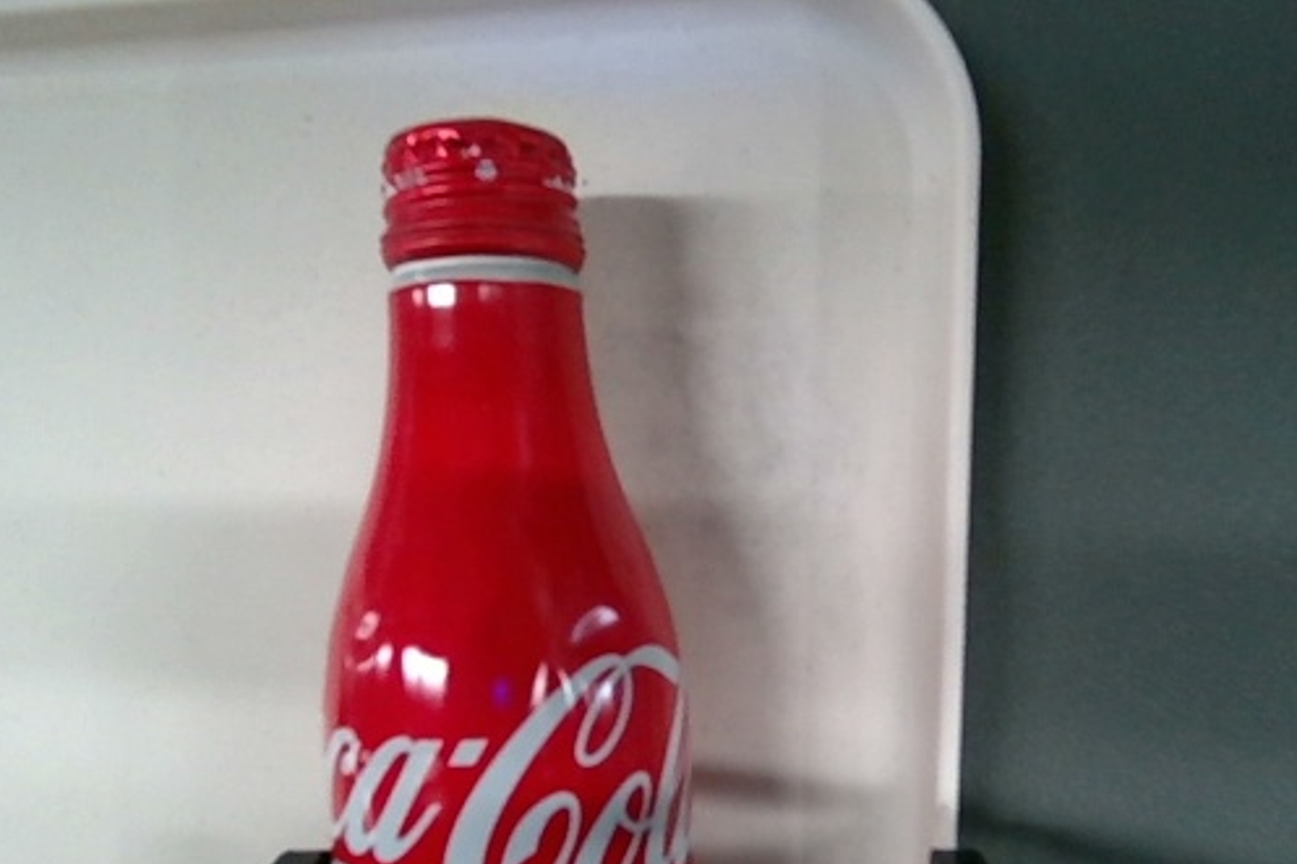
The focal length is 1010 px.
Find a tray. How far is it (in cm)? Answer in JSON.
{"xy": [126, 288], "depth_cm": 20.0}
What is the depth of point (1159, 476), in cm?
16.7
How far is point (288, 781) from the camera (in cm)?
19.7
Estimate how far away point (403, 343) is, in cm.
13.8
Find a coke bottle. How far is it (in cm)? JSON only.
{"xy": [515, 679], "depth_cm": 12.5}
